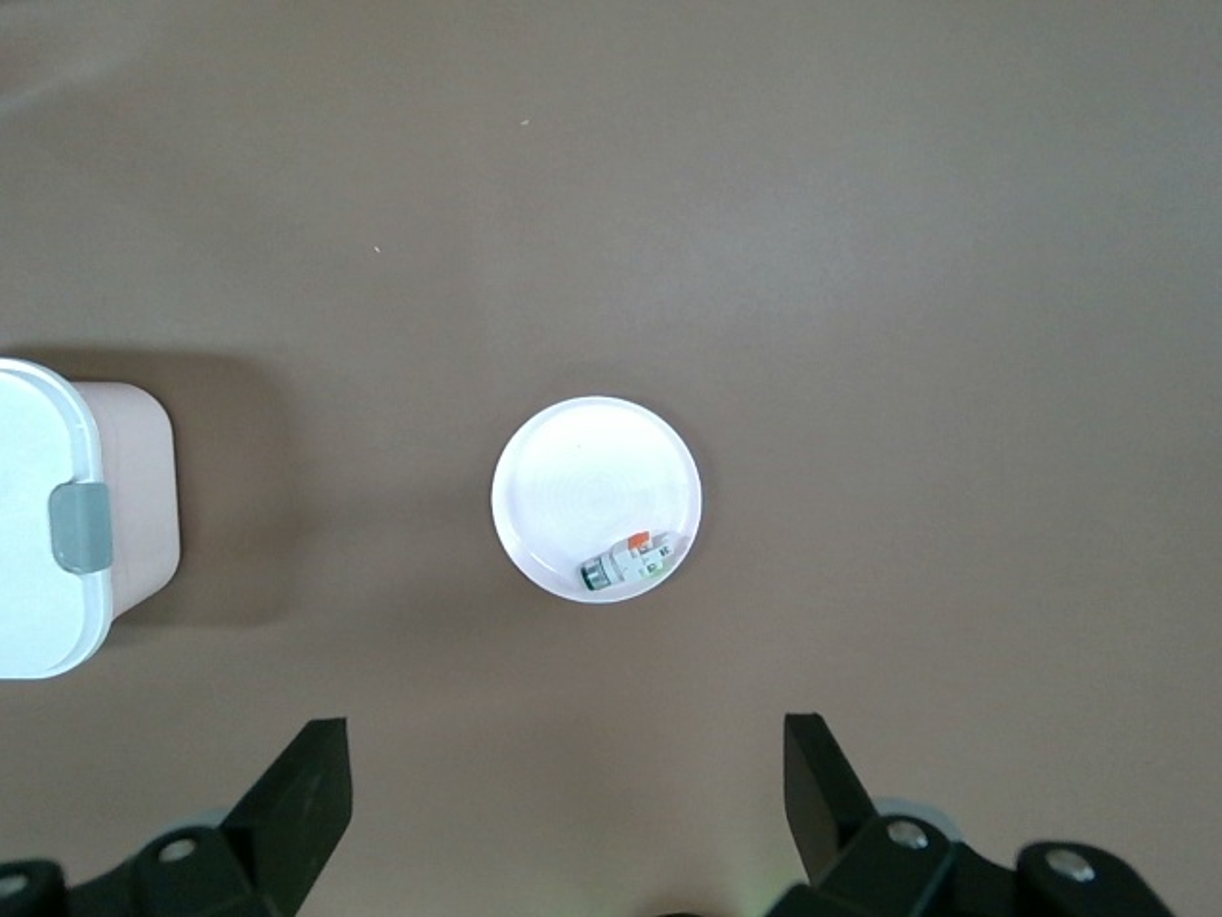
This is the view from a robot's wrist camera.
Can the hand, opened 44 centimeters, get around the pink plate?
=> Yes.
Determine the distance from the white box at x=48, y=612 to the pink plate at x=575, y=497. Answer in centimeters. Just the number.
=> 40.8
